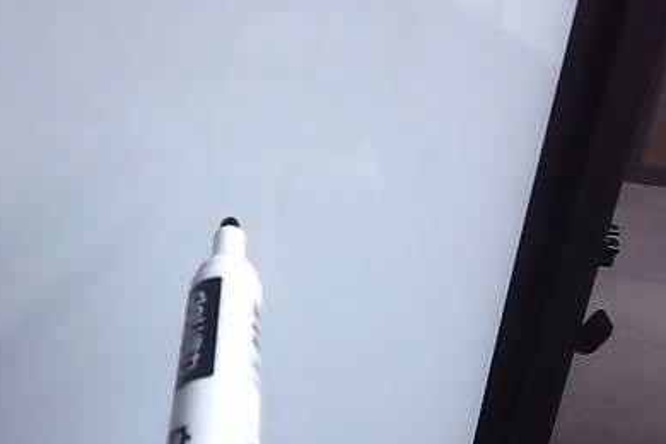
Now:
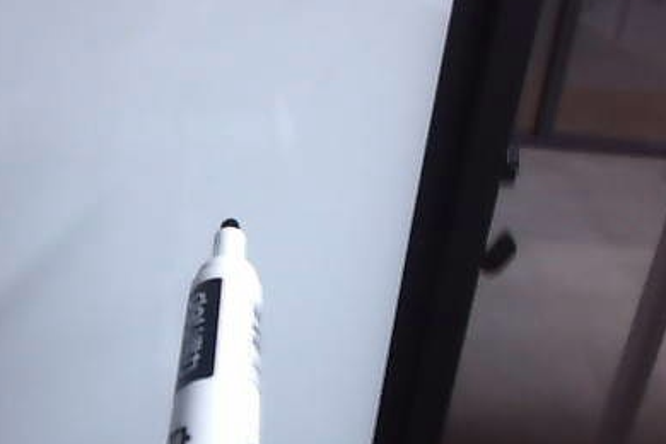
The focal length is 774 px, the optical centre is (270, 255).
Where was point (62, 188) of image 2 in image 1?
[167, 254]
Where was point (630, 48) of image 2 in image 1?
out of view
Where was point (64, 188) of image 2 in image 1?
[169, 254]
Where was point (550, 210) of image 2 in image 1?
[638, 249]
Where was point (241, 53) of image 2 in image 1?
[344, 133]
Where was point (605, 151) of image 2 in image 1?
out of view
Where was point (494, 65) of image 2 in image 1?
[597, 153]
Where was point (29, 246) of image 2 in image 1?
[134, 306]
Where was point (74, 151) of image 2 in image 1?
[181, 220]
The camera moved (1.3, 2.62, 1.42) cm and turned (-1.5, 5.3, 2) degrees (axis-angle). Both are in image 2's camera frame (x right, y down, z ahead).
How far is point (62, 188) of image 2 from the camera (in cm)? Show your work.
Match in image 1: (167, 254)
Lens distortion: small
Without the rotation = (167, 254) rotated by (1.5, -5.3, -2) degrees = (93, 238)
Shift in y = 238 − 188 = 50 px
Pixels from centre = 238 − 255 = -17 px
Depth = (focal length × move down − pixels from centre × move ahead) ÷ shift = (774 × 2.62 − (-17) × 1.42) ÷ 50 = (2027.88 − (-24.14)) ÷ 50 = 2052.02 ÷ 50 = 41.0 cm
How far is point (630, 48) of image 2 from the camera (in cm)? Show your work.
Match in image 1: out of view, so can't triangulate
Depth by eye ≈ 290.9 cm
